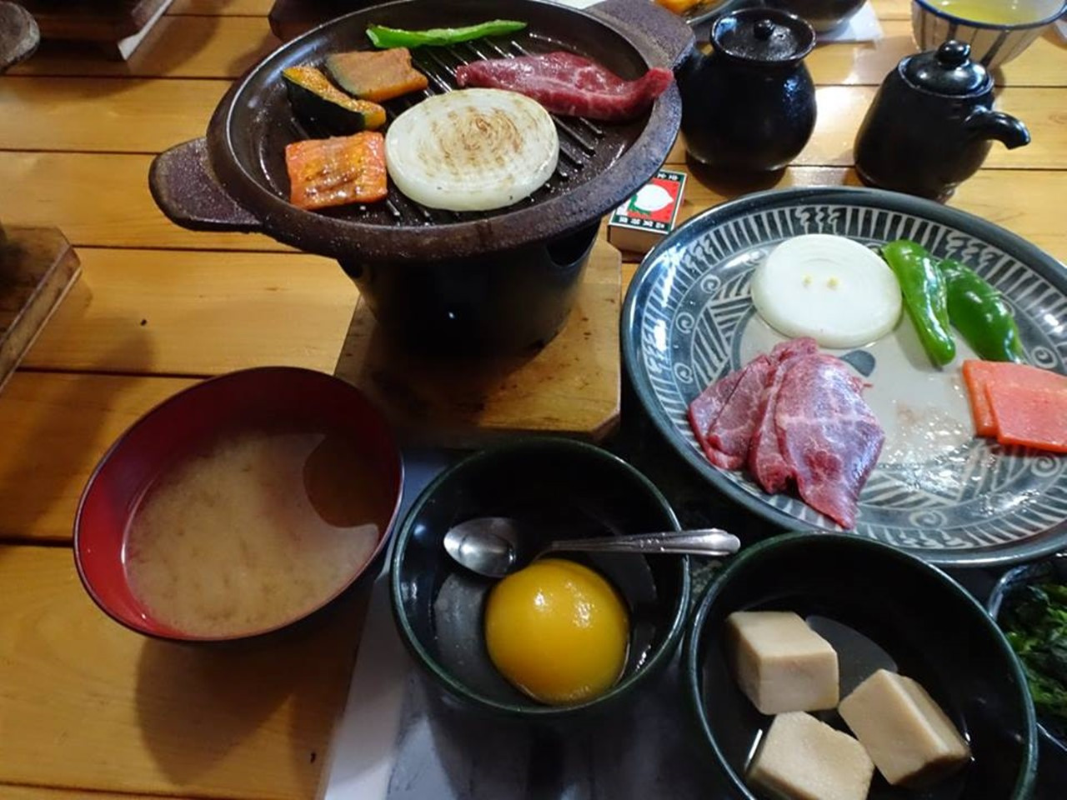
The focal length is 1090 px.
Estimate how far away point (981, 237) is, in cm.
51.8
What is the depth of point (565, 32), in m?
0.49
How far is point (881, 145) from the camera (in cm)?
54.9
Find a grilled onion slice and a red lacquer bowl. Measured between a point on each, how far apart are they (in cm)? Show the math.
Grilled onion slice: at (471, 151), depth ≈ 41.9 cm
Red lacquer bowl: at (192, 434), depth ≈ 43.6 cm
Difference across the image ≈ 15.7 cm
Depth difference = 43.6 - 41.9 = 1.7 cm
Distance = √(difference across the image² + depth difference²) = √(15.7² + 1.7²) = 15.8 cm
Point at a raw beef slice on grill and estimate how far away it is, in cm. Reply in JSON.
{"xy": [568, 83], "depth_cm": 45.2}
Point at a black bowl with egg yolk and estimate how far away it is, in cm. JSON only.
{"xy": [551, 514], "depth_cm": 43.3}
